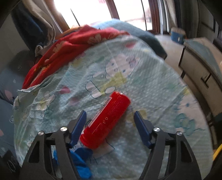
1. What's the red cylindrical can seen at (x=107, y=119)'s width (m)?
0.032 m
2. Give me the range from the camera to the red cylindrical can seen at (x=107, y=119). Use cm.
11.3 cm
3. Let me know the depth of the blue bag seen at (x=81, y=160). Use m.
0.086 m
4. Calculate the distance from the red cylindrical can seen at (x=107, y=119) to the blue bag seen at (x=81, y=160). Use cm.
7.5 cm
